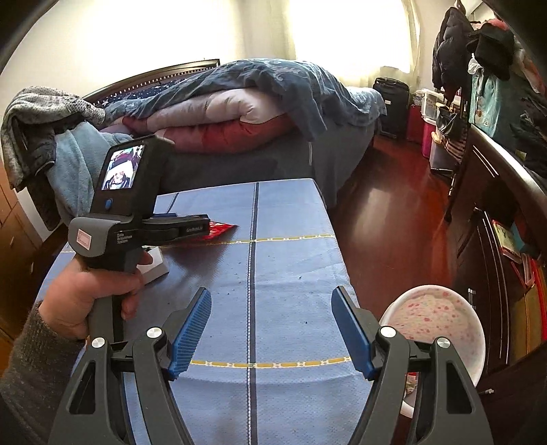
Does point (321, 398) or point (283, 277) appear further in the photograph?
point (283, 277)

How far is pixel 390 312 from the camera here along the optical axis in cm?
25.5

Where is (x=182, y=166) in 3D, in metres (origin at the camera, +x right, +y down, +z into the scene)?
(-0.290, -0.228, 0.625)

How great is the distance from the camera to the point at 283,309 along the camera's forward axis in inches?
7.85

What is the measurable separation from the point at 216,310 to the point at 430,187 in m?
1.742

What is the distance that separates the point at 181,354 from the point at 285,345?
12.6 cm

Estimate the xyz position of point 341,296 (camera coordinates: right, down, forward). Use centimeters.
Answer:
(3.7, 3.1, 10.0)

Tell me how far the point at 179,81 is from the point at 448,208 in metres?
2.573

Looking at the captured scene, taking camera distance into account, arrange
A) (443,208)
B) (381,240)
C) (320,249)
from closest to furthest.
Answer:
(320,249), (381,240), (443,208)

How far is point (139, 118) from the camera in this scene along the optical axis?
683 millimetres

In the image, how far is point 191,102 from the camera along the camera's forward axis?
0.467 meters

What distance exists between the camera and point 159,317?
0.198 meters

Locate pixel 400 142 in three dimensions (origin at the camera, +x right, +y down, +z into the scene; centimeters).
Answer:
(153.2, -109.8, 194.6)

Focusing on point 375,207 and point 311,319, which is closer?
point 311,319

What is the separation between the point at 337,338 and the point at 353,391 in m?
0.054

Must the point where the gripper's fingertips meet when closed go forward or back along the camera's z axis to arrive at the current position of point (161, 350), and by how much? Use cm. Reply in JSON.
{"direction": "back", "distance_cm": 6.5}

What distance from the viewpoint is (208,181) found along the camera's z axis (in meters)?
0.581

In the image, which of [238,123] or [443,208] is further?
[443,208]

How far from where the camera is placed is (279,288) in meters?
0.218

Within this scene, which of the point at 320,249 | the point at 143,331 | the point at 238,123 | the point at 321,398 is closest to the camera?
the point at 321,398

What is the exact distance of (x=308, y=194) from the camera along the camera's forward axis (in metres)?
0.346

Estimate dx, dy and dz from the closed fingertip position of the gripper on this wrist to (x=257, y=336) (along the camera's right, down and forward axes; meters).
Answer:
(-0.013, 0.058, 0.051)

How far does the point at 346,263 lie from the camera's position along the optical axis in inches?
33.83

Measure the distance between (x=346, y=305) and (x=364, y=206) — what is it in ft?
3.864

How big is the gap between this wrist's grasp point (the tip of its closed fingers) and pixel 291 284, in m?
0.095

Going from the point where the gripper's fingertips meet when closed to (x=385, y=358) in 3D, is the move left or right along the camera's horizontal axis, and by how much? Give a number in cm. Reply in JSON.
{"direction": "right", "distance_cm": 4.0}

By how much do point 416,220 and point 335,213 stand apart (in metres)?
0.520
